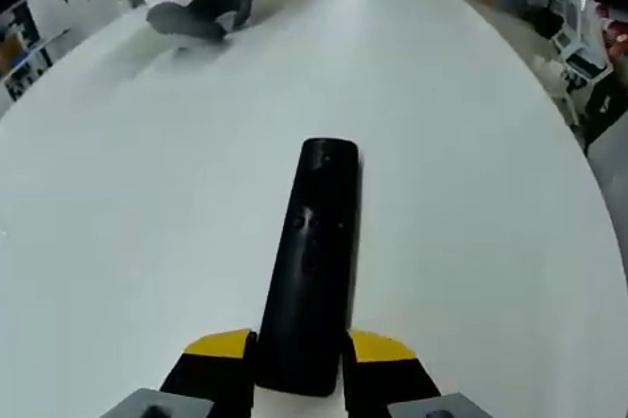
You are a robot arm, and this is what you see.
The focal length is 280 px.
How wide does the black remote control at [312, 262] measure in mm? Digits only.
38
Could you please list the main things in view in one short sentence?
A black remote control, a white tabletop, gripper fingers with yellow tips, and a dark object near the top edge are in view.
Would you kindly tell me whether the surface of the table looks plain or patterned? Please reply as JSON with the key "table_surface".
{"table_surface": "plain"}
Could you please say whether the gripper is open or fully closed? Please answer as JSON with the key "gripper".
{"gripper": "open"}
How far apart, point to point, are the white counter at [102, 248] and the black remote control at [312, 262] in mm? Digits only.
146
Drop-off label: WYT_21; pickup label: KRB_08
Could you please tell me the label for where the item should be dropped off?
WYT_21
